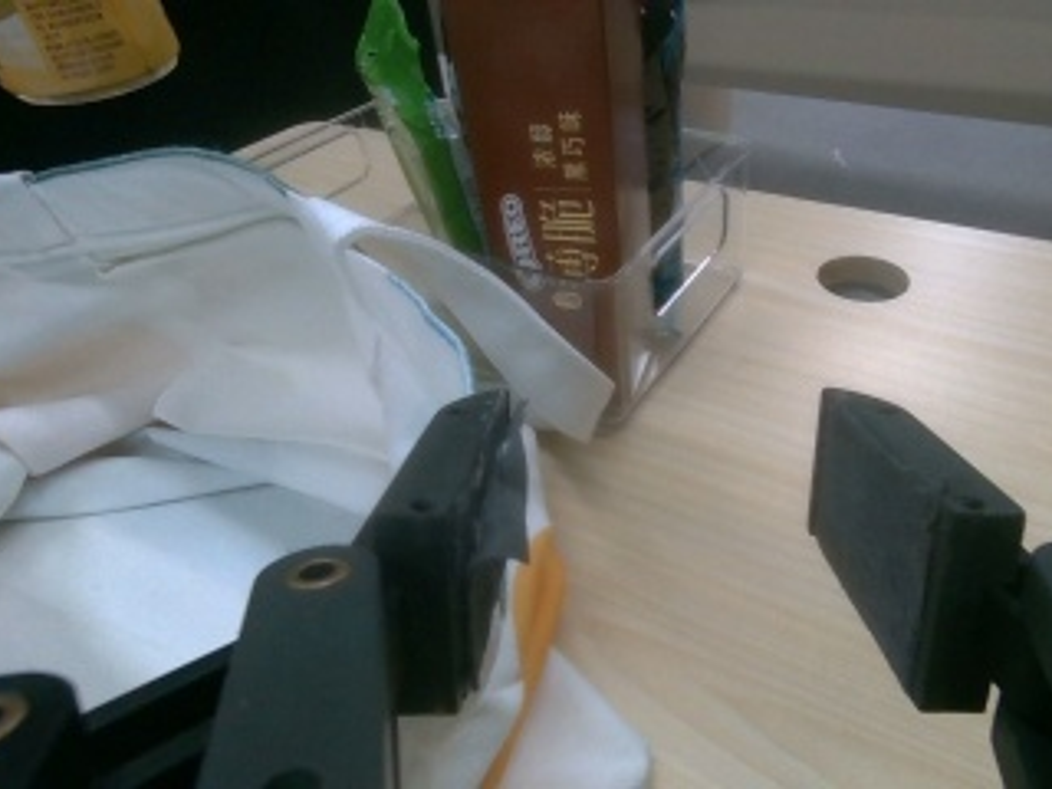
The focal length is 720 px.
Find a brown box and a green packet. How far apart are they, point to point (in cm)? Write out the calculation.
Brown box: pixel (547, 57), depth ≈ 22.8 cm
Green packet: pixel (415, 116), depth ≈ 26.4 cm
Offset in the image plane ≈ 5.2 cm
Depth offset = 26.4 - 22.8 = 3.6 cm
Distance = √(offset in the image plane² + depth offset²) = √(5.2² + 3.6²) = 6.3 cm
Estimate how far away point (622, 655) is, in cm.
23.9
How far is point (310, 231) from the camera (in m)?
0.195
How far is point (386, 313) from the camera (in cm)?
18.7
